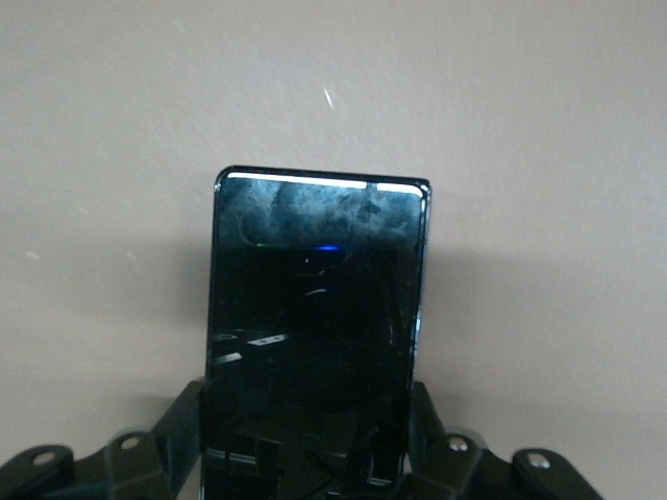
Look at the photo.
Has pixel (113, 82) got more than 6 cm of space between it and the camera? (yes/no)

yes

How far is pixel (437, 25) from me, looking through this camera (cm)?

about 14.0 cm

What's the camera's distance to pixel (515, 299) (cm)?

about 14.8 cm

